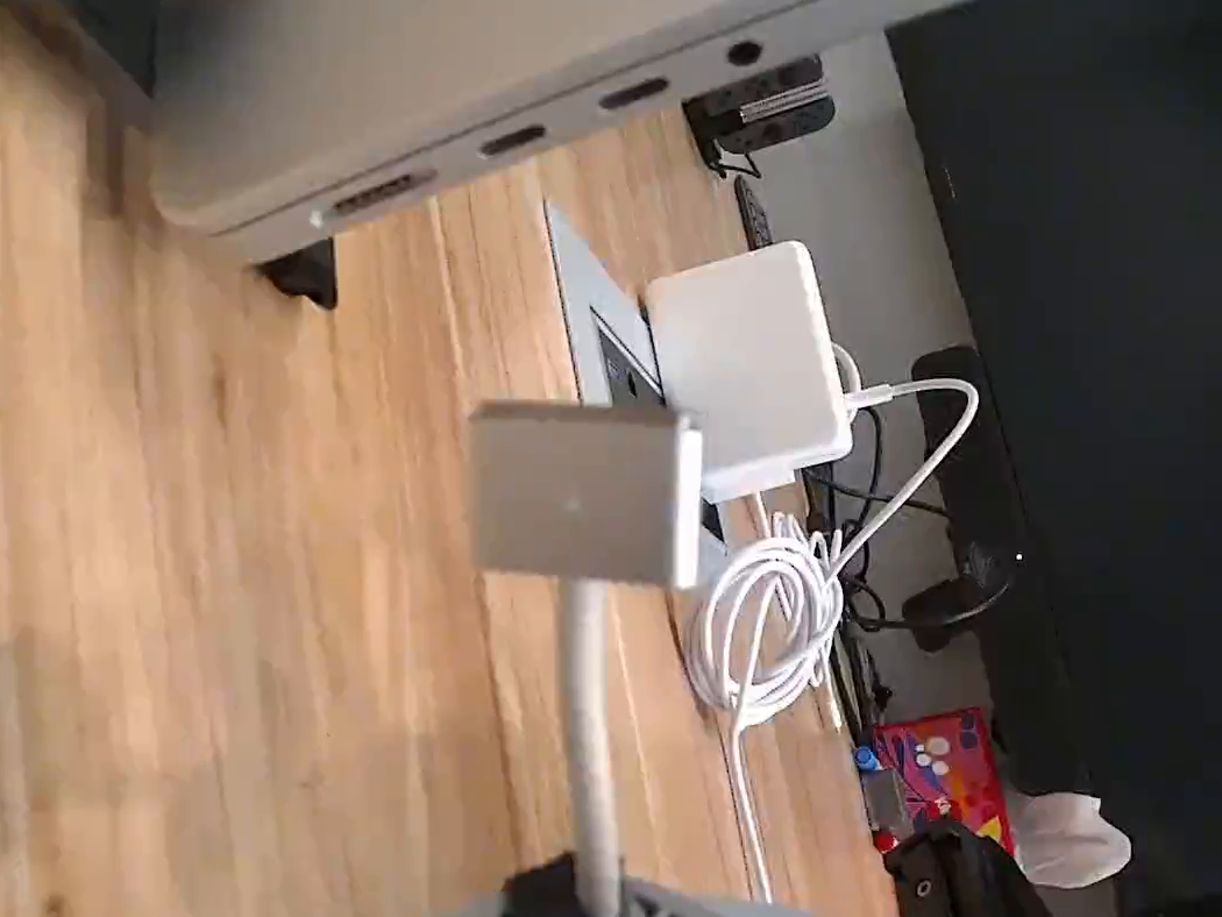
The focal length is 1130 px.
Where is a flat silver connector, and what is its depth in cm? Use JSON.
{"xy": [588, 512], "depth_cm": 10.1}
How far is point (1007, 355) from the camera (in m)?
1.150
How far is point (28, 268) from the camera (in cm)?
13.0
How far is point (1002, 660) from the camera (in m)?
1.115
